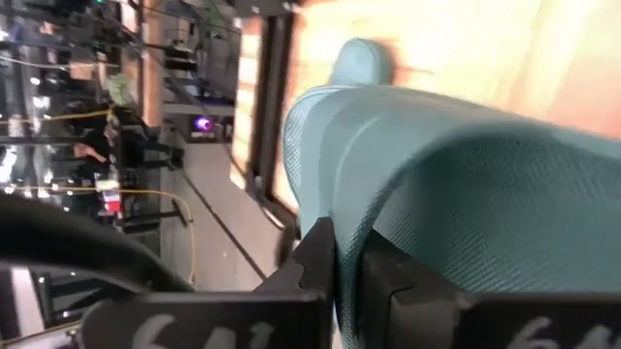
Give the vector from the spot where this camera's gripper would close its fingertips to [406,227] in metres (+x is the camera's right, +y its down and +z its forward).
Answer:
(0.030, 0.002, 0.026)

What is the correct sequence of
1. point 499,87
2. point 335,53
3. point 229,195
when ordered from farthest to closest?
point 229,195, point 335,53, point 499,87

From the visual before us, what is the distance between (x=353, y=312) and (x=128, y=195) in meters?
4.347

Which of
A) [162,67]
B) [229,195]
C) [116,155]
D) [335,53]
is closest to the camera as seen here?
[335,53]

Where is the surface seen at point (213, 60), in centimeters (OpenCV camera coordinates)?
(-78.9, -93.6, 249.9)

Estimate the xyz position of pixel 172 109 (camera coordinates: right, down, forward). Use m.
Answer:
(-0.751, -0.368, 1.673)

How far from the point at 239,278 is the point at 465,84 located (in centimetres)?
292.5

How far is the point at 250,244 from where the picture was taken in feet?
8.679

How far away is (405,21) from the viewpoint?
0.333 meters

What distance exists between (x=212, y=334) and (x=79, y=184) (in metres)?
4.749

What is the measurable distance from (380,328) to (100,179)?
4.317 m

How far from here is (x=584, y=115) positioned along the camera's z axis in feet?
0.695

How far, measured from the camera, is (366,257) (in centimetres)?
7.4

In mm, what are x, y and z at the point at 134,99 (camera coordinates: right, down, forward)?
(-1005, -442, 1759)

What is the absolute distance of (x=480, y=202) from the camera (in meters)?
0.122

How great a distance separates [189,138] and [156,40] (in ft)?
3.210

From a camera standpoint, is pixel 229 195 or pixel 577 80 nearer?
pixel 577 80

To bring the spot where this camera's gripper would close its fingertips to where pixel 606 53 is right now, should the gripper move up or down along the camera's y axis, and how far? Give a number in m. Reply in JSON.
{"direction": "up", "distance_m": 0.100}

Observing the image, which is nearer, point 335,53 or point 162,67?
point 335,53

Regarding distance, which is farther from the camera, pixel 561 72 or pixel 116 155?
pixel 116 155

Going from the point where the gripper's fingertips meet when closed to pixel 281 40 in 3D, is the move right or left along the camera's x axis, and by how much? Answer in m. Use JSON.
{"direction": "left", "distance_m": 0.060}

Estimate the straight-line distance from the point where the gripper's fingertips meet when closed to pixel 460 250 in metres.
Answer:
0.052

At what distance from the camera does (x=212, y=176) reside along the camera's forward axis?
3.284 m

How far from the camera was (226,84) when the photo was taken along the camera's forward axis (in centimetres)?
232.3

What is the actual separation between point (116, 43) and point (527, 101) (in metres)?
1.793

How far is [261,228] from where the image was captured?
2.471 metres

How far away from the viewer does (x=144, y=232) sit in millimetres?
4682
